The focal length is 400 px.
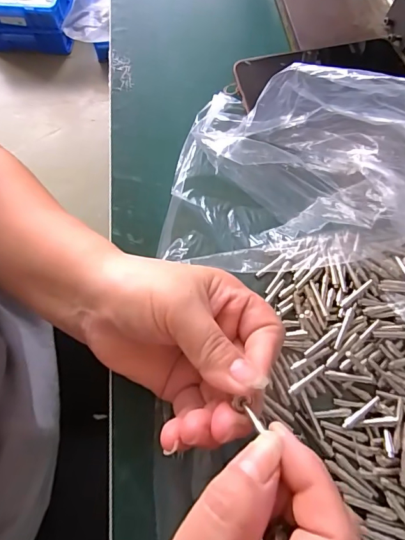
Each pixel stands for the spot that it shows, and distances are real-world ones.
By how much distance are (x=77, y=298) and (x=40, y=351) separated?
0.202m

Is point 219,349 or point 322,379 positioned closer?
point 219,349

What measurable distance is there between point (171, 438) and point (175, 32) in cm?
36.2

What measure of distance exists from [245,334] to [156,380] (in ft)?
0.200

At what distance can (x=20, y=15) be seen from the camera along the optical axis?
1.097 metres

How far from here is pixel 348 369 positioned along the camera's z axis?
29.2 centimetres

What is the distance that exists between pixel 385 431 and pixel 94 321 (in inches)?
7.43

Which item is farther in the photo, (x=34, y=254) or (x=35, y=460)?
(x=35, y=460)

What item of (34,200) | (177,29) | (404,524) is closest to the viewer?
(404,524)

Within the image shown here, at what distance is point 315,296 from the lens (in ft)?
0.984

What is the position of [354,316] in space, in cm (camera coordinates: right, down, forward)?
(10.6, 2.5, 29.5)

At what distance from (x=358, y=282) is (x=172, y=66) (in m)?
0.262

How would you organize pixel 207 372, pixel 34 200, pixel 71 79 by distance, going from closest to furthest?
pixel 207 372, pixel 34 200, pixel 71 79

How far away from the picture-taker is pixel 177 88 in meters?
0.357

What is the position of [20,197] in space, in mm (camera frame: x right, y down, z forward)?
(-146, -63, 322)

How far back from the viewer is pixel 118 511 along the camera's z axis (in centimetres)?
27.7

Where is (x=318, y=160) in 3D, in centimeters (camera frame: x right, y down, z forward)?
(9.9, -9.5, 32.0)

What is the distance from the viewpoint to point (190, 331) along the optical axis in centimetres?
23.1

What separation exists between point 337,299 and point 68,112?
1159 millimetres

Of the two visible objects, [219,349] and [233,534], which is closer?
[233,534]

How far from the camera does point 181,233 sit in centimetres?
30.7

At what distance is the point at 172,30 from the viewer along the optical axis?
1.235ft

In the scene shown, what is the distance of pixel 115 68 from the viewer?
354 mm
